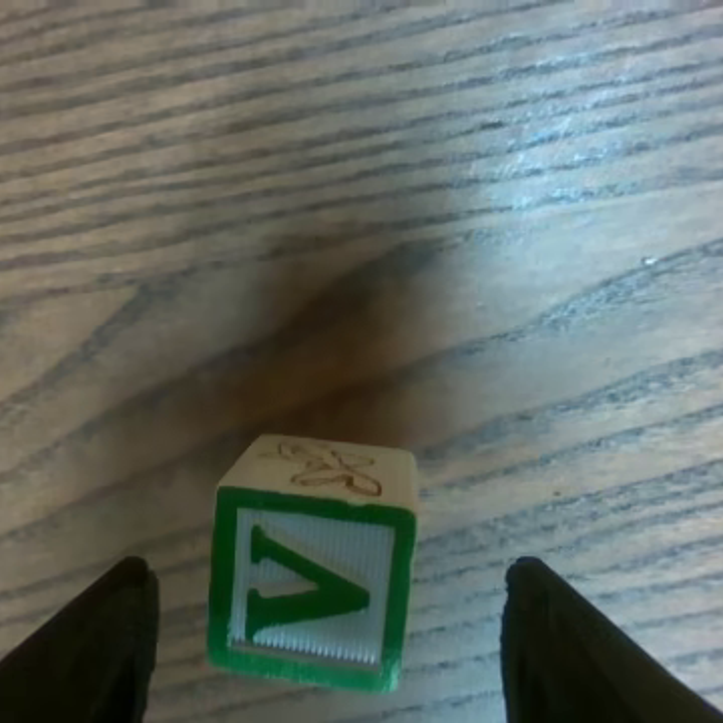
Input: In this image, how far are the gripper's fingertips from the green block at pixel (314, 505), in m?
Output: 0.014 m.
